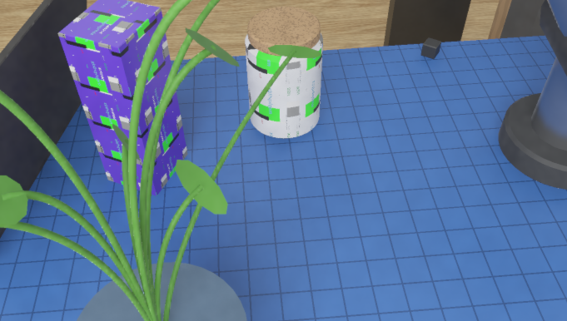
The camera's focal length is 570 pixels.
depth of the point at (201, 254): 588 millimeters
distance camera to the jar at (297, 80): 641 millimeters
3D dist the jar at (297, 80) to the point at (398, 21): 1518 millimeters
